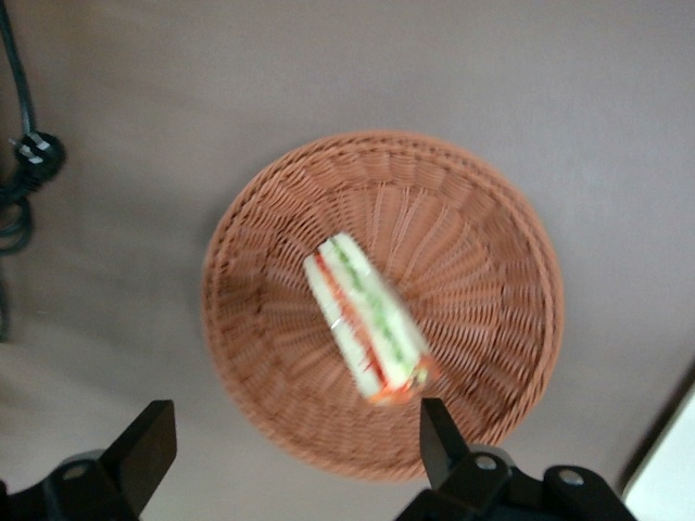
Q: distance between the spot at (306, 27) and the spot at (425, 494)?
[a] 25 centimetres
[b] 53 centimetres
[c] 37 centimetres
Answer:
c
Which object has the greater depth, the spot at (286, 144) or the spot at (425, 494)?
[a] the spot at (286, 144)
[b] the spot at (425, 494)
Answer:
a
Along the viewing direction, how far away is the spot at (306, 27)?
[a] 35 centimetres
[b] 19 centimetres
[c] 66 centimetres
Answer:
a
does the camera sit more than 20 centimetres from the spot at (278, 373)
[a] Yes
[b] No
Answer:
a
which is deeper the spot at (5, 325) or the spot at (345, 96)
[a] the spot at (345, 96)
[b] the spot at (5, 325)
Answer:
b
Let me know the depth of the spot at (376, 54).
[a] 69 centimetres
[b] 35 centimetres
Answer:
b
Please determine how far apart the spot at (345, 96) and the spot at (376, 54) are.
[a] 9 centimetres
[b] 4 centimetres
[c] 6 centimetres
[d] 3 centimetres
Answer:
b
